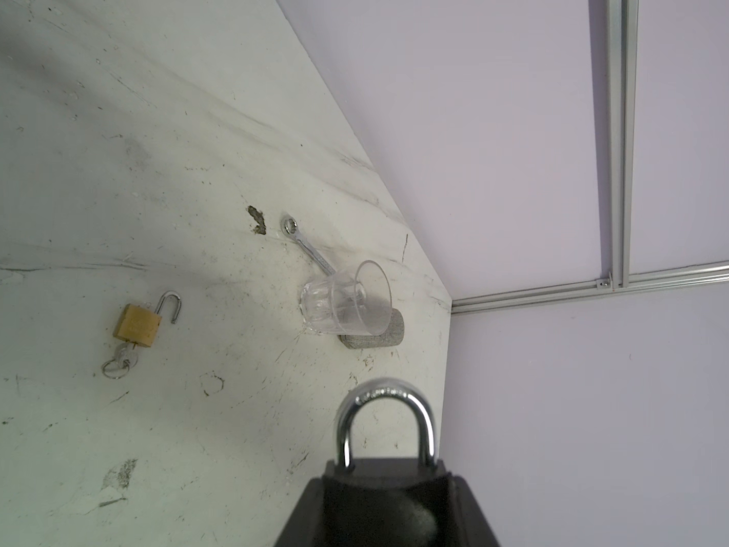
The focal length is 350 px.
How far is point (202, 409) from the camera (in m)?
0.306
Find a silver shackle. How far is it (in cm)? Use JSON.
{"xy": [381, 388], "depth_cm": 8.9}
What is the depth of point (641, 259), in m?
0.722
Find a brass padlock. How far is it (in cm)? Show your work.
Location: (138, 324)
Opposite edges: (123, 340), (174, 291)
Apparent size = sqrt((174 - 123)^2 + (340 - 291)^2) = 71 px
True size ≈ 5.4 cm
Distance from the camera = focal length * true size / apparent size = 350 * 5.4 / 71 = 26.6 cm
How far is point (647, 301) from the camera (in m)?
0.752
